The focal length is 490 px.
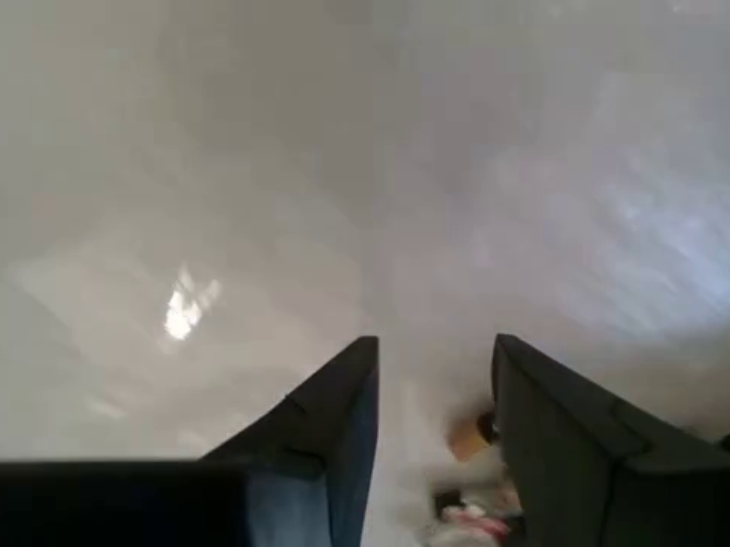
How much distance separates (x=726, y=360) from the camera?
0.502 feet

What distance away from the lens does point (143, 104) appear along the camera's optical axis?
0.113 m

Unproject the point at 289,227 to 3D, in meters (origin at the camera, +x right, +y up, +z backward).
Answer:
(-0.019, 0.012, -0.130)

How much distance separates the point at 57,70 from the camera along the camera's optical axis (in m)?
0.110

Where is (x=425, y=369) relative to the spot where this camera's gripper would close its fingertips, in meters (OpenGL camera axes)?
(0.003, -0.013, -0.051)

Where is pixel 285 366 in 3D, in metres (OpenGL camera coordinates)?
(-0.025, -0.030, -0.160)

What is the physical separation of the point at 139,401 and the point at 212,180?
0.092 m

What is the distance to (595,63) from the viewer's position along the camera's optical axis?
10.4 cm

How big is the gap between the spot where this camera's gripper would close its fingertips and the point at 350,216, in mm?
43

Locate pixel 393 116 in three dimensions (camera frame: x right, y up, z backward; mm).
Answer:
(7, 36, -112)

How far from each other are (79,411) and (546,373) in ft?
0.534

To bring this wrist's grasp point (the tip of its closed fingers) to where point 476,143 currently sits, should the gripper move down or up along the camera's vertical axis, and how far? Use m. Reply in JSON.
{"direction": "up", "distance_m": 0.049}

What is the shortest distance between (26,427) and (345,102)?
165 mm

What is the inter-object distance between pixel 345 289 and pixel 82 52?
82 mm

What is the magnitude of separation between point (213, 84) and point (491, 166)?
0.066 meters

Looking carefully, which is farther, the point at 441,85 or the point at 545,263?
the point at 545,263

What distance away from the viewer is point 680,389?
161 mm

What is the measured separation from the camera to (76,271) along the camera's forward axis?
0.141 m

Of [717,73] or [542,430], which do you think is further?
[717,73]

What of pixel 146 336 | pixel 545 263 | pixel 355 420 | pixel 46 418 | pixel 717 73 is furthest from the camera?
pixel 46 418

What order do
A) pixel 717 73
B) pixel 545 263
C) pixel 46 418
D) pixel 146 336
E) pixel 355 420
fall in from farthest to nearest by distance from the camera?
pixel 46 418
pixel 146 336
pixel 545 263
pixel 717 73
pixel 355 420

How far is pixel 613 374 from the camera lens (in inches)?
6.22

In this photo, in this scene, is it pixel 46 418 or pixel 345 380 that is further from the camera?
pixel 46 418

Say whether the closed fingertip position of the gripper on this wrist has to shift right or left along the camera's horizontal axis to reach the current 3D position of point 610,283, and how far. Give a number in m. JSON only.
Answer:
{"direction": "right", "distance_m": 0.053}

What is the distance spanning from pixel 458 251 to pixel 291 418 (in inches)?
3.13

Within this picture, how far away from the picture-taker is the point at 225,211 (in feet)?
0.421

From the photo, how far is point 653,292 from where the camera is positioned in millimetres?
139
